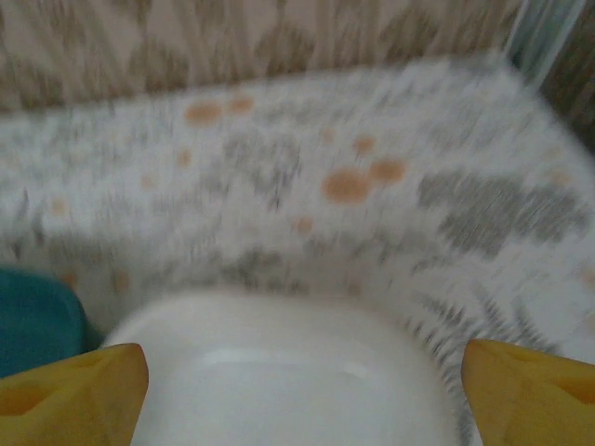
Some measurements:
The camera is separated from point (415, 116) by 359 millimetres.
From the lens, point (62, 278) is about 276 millimetres away.
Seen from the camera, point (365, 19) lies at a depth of 386 millimetres.
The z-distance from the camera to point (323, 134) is 351 millimetres.
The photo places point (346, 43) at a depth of 404 millimetres.
